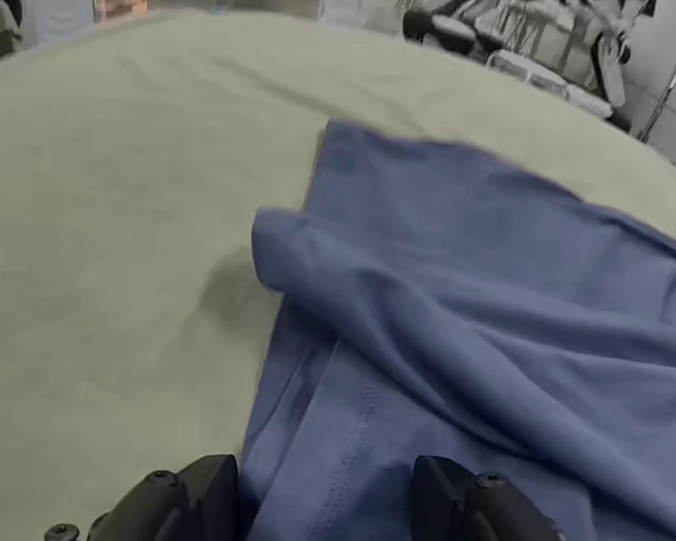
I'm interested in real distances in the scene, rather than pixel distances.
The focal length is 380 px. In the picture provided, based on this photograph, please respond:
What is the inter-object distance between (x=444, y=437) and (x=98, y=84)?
437 mm

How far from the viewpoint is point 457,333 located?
0.142m

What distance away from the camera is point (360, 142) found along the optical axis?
0.884ft

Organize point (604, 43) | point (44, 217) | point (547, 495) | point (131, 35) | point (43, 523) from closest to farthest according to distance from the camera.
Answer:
point (43, 523)
point (547, 495)
point (44, 217)
point (131, 35)
point (604, 43)

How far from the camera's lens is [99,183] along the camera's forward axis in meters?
0.195

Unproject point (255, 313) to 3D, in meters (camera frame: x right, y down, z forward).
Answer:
(-0.034, 0.017, 0.150)

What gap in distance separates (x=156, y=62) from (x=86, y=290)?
0.375m

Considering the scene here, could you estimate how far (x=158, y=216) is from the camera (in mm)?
182

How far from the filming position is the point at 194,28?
0.563 meters

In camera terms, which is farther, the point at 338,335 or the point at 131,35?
the point at 131,35

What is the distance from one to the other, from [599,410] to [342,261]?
0.149m

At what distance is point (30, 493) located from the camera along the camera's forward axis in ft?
0.263

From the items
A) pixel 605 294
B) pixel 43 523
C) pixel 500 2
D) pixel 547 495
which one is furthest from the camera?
pixel 500 2

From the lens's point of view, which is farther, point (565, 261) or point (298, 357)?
point (565, 261)

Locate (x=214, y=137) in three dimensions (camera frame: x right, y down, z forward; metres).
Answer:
(-0.087, -0.097, 0.251)

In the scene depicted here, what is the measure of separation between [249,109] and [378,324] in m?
0.233

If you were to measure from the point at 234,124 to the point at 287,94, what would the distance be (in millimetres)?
88

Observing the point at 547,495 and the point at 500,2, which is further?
the point at 500,2

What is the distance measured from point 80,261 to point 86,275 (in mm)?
12

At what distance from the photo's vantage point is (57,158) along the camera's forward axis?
210 mm

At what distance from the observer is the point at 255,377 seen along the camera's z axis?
13.0 centimetres

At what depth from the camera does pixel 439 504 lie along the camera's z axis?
0.280ft

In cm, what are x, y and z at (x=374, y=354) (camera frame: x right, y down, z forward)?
(1.4, 3.2, 14.2)
